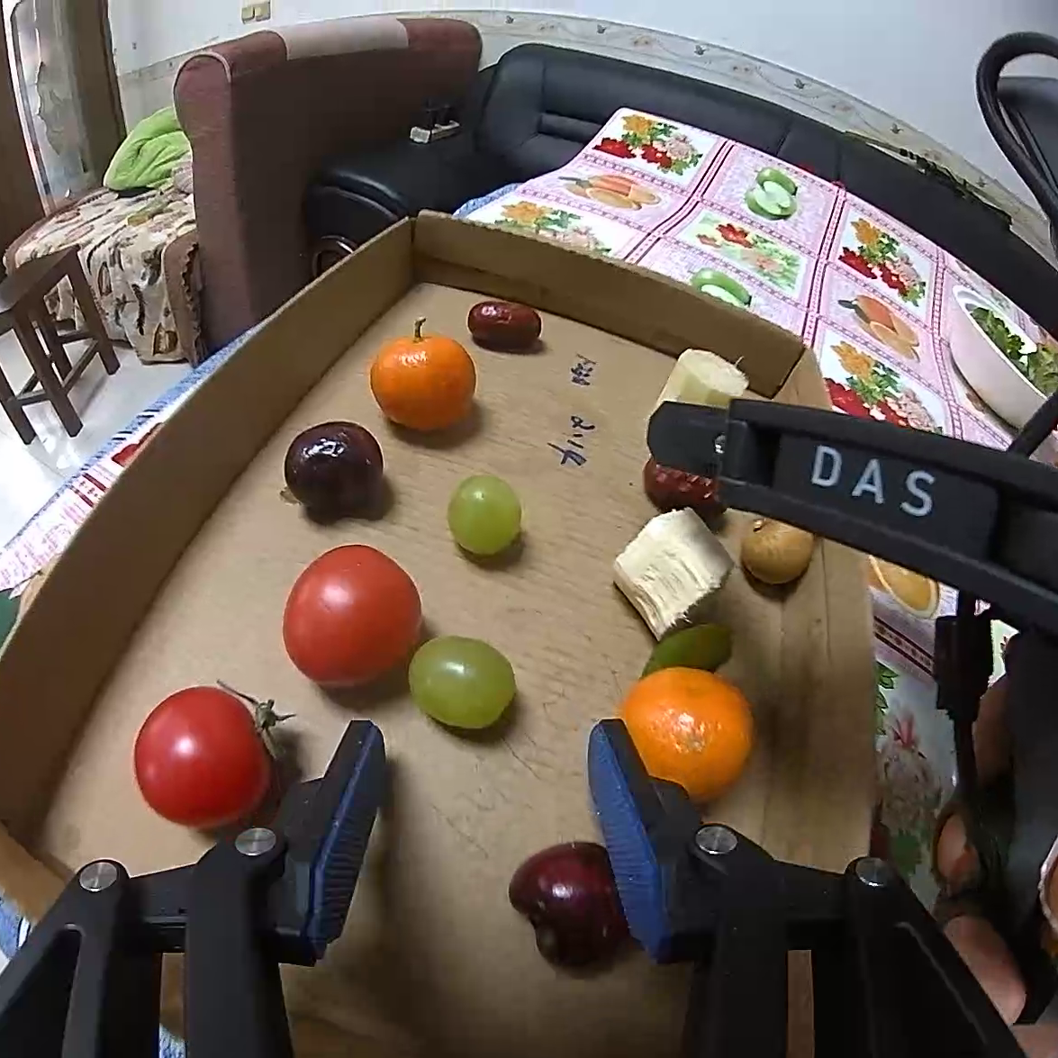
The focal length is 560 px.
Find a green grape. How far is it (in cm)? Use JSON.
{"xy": [459, 681], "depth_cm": 12.7}
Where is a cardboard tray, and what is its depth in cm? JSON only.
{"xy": [434, 1022], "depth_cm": 10.1}
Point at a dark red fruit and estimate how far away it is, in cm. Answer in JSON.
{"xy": [565, 888], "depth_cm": 10.1}
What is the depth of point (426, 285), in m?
0.252
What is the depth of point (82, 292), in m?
1.163
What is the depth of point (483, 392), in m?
0.209
